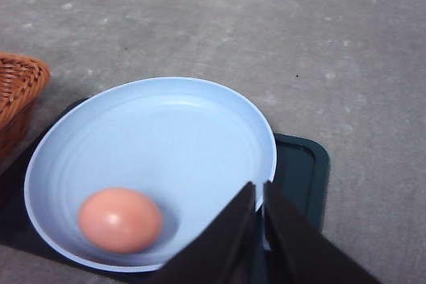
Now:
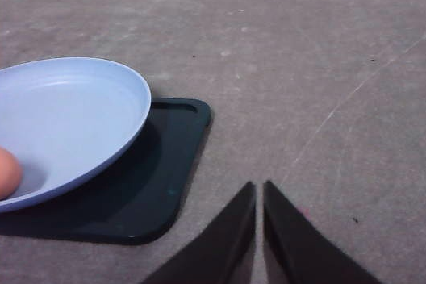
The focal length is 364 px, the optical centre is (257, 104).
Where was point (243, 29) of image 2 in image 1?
[345, 43]
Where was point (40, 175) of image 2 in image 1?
[174, 220]
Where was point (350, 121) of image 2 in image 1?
out of view
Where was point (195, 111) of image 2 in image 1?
[312, 156]
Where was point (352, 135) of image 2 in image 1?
out of view
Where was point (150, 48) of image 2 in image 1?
[251, 59]
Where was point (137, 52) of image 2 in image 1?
[239, 64]
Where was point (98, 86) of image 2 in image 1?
[213, 113]
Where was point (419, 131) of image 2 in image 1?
out of view
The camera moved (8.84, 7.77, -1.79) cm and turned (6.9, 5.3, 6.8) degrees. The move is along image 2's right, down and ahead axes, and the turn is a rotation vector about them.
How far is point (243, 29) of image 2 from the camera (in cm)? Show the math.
Same point in image 1: (345, 43)
Lens distortion: small
Without the rotation = (345, 43) rotated by (-6.9, -5.3, -6.8) degrees = (304, 80)
Disparity in x = 304 - 243 = 61 px
Pixels from centre = 304 - 257 = 47 px
Depth = (focal length · move right - pixels from centre · move ahead) / disparity = (364 · 8.84 - 47 · (-1.79)) / 61 = (3217.76 - (-84.13)) / 61 = 3301.89 / 61 = 54.1 cm
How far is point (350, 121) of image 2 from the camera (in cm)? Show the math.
Same point in image 1: out of view, so can't triangulate
Depth by eye ≈ 35.0 cm
